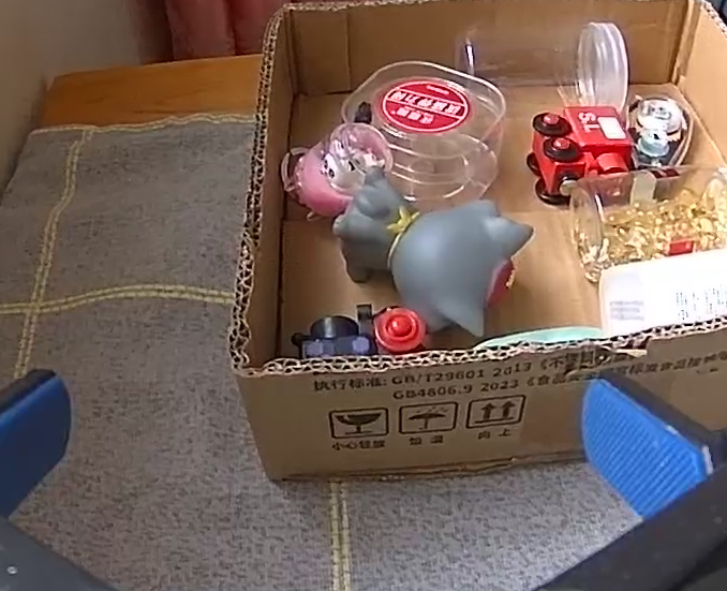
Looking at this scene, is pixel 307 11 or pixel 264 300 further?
pixel 307 11

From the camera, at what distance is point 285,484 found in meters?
0.309

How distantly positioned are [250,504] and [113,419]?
0.235 feet

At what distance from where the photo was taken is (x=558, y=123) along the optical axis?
0.387 m

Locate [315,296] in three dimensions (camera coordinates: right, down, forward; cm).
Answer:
(-2.1, 0.1, 35.1)

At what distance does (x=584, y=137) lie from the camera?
1.252 ft

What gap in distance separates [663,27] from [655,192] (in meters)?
0.139

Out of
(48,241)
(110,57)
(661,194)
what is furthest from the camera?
(110,57)

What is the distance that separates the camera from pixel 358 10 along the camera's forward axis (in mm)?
420

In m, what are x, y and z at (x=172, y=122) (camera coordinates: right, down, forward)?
(-0.115, -0.102, 0.462)

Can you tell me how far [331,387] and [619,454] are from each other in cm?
14.6

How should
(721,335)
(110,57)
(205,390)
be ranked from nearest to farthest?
(721,335)
(205,390)
(110,57)

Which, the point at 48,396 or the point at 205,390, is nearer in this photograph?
the point at 48,396

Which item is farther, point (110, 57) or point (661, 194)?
point (110, 57)

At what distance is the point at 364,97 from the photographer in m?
0.386

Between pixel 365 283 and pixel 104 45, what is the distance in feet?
1.362

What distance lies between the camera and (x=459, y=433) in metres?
0.288

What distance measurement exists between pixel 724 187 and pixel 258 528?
248mm

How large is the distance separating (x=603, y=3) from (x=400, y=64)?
130 millimetres

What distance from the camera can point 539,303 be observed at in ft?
1.137

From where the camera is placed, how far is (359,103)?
0.381m

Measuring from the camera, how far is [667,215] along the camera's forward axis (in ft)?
1.143

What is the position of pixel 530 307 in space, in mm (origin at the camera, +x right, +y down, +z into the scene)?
(73, 6, 346)
